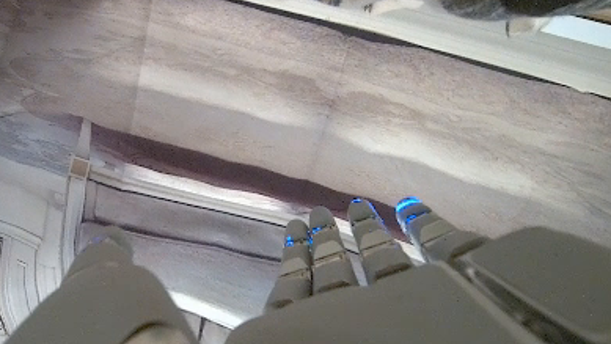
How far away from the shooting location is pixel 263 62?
1.374 ft

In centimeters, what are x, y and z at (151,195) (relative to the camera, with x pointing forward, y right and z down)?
(42.6, -20.3, 2.8)

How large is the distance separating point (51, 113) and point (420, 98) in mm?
459

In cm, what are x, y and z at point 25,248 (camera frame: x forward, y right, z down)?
(42.0, -39.4, 9.9)

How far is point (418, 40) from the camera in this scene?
0.421 meters

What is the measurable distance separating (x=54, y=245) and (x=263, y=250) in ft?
0.958

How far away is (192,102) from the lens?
416 mm

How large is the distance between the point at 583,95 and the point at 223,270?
1.464 feet

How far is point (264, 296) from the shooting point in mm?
494

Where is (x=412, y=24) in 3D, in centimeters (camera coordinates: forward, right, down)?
(41.6, 10.8, -14.4)

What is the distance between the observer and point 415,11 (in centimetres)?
41.0

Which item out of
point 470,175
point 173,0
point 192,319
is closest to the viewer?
point 173,0

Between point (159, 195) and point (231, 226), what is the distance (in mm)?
104

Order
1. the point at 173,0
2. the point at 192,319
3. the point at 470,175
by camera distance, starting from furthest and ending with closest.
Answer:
1. the point at 192,319
2. the point at 470,175
3. the point at 173,0

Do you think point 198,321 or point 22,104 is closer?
point 22,104

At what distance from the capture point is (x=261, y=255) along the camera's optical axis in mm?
477

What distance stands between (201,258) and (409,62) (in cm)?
34.0

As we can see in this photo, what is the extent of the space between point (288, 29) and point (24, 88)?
14.01 inches

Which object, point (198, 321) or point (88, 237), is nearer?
point (88, 237)

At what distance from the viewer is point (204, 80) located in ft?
1.359

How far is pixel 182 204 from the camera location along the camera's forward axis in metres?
0.438

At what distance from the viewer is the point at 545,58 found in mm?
418
